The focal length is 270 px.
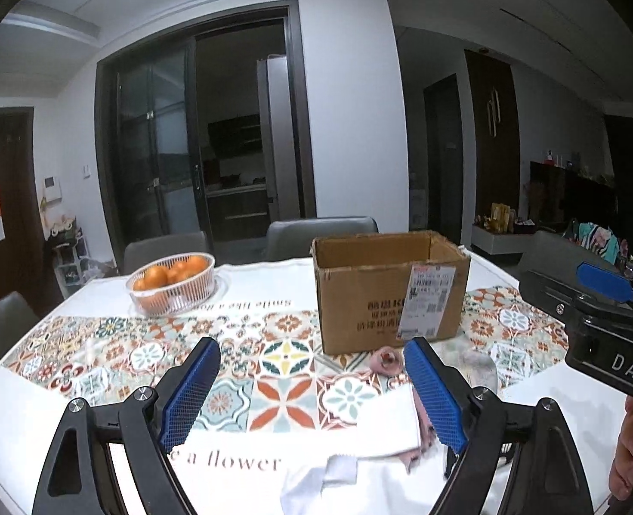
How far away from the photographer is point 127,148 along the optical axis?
1465mm

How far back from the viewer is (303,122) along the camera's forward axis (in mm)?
1417

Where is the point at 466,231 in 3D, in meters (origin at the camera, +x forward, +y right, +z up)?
(2.632, 1.688, 0.312)

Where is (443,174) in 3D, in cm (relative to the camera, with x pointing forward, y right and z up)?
(304.1, 165.0, 109.3)

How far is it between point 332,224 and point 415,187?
3192mm

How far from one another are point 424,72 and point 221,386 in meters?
3.836

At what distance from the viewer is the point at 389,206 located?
1.597 meters

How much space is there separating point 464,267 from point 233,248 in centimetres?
306.3

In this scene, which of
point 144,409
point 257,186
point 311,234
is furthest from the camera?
point 257,186

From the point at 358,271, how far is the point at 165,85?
1.926 m

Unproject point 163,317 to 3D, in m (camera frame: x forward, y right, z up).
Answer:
(0.536, -0.359, -0.139)

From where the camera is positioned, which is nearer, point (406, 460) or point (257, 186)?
point (406, 460)

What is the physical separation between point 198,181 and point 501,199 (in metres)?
2.882

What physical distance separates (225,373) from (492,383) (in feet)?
1.273

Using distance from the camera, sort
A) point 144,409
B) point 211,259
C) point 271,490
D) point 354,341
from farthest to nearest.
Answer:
point 211,259, point 354,341, point 271,490, point 144,409

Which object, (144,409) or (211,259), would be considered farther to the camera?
(211,259)

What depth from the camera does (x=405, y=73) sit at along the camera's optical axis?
9.288ft

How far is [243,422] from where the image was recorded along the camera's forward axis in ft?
0.928

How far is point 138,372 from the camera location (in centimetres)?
35.9

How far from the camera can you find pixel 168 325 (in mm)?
504

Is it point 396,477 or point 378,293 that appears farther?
point 378,293

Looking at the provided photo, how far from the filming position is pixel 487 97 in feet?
6.371

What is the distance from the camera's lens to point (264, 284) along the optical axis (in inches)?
26.48
